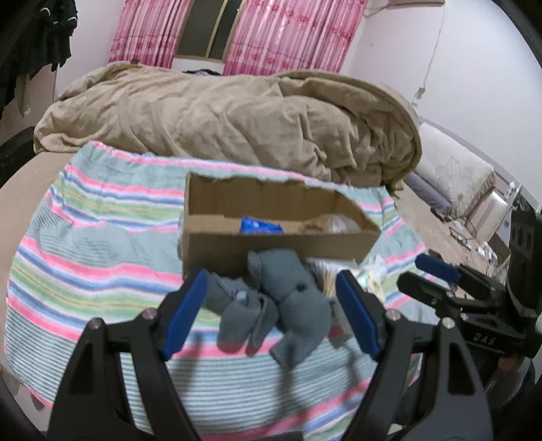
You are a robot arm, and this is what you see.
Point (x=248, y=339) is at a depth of one hundred seventy millimetres.
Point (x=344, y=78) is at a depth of four hundred fifty-two millimetres.
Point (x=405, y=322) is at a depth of sixty-four millimetres.
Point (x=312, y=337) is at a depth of one hundred sixty-eight millimetres.
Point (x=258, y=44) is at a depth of one thousand eight hundred ninety-nine millimetres.
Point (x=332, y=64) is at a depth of two thousand two hundred three millimetres.
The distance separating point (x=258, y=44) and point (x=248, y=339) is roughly two thousand eight hundred fifty-three millimetres.
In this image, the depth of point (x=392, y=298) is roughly two hundred seventy-one millimetres.
